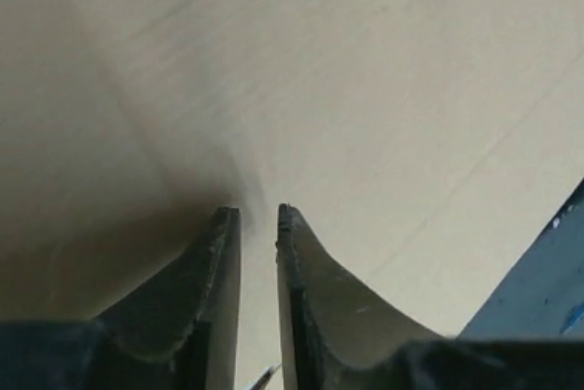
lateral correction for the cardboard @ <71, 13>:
left
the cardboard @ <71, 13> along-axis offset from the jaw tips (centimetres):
1.3
